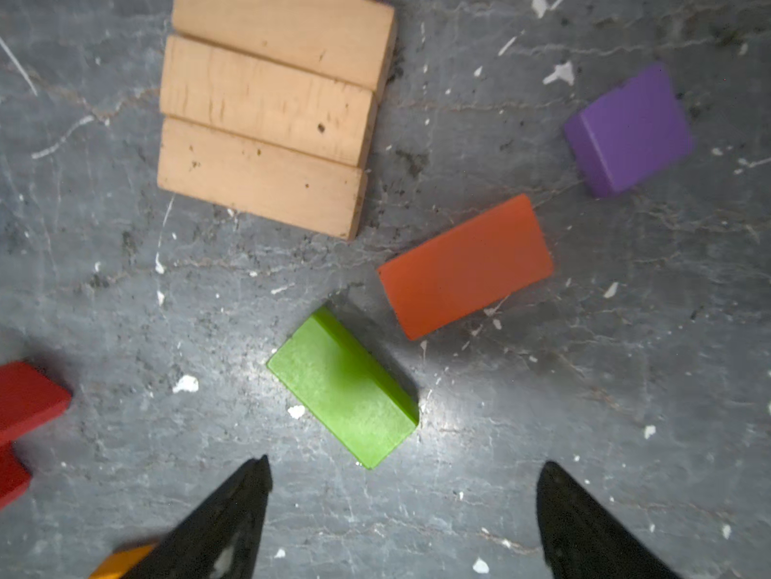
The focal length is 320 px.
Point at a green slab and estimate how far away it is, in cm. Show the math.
Position in the image: (343, 389)
Edges: (293, 334), (400, 443)
Size in pixels = sqrt((400 - 293)^2 + (443 - 334)^2) = 153 px
Actual size ≈ 5.9 cm
Distance from the camera = focal length * actual size / size in pixels = 320 * 5.9 / 153 = 12.3 cm
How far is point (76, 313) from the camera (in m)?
0.146
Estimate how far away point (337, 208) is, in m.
0.119
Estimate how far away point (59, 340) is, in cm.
14.9
